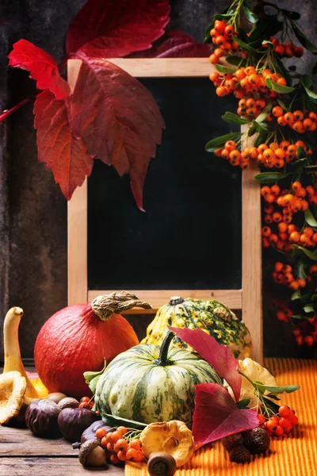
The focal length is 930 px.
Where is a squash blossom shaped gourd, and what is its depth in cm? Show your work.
Pixel: (152, 383)
Opposite edges: (95, 394), (214, 372)
Span in pixels = √((214 - 95)² + (394 - 372)²) = 121 px
Physical span ≈ 10.4 cm
Distance = focal length × physical span / span in pixels = 930 × 10.4 / 121 = 79.9 cm
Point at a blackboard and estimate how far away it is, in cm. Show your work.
Pixel: (171, 203)
Opposite edges: (146, 289), (208, 79)
Span in pixels = √((208 - 146)² + (289 - 79)²) = 219 px
Physical span ≈ 23.6 cm
Distance = focal length × physical span / span in pixels = 930 × 23.6 / 219 = 100.2 cm
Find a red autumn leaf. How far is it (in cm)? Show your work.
Pixel: (117, 120)
Opposite edges: (87, 58), (141, 209)
Span in pixels = √((141 - 87)² + (209 - 58)²) = 160 px
Physical span ≈ 17.3 cm
Distance = focal length × physical span / span in pixels = 930 × 17.3 / 160 = 100.6 cm
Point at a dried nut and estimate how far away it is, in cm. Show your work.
Pixel: (92, 454)
Opposite edges: (82, 443), (104, 466)
Span in pixels = √((104 - 82)² + (466 - 443)²) = 32 px
Physical span ≈ 2.5 cm
Distance = focal length × physical span / span in pixels = 930 × 2.5 / 32 = 72.7 cm
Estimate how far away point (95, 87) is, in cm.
99.9
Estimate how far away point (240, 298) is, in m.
0.996
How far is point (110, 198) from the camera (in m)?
1.008
